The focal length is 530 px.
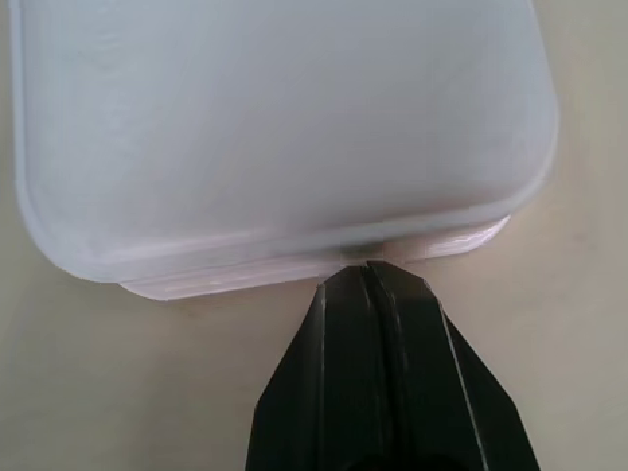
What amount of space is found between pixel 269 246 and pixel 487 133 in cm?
3.9

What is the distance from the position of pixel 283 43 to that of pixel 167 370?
2.51 inches

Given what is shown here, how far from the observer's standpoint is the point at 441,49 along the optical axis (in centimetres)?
8.7

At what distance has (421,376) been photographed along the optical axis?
0.200 ft

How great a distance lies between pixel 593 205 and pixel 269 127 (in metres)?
0.065

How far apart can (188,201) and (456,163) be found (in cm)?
4.3

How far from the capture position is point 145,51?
0.302ft

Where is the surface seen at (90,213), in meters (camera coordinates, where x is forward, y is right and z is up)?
(0.086, -0.036, 0.004)

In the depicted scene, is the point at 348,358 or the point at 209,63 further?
the point at 209,63

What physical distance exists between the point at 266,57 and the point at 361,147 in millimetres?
22

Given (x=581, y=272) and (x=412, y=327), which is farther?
(x=581, y=272)

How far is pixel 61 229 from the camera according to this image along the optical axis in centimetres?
8.6

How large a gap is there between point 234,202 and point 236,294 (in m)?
0.027

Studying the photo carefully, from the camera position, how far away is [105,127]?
89mm

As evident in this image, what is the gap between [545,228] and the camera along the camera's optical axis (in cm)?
10.3

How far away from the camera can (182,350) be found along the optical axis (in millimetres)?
103

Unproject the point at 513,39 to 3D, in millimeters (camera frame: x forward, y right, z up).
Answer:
(88, 34, 33)

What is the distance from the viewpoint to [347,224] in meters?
0.083

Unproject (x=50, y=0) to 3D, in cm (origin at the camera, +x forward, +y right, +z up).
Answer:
(9.5, -4.6, 4.1)

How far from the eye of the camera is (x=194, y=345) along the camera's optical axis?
0.103m

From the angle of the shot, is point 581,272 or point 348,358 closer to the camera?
point 348,358
